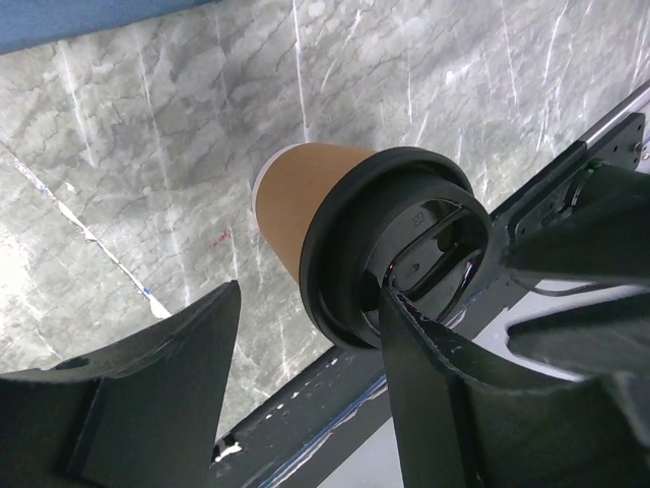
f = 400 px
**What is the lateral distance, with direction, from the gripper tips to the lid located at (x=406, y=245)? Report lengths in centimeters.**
right: 3.7

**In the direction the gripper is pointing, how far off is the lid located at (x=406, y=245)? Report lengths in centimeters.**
1.4

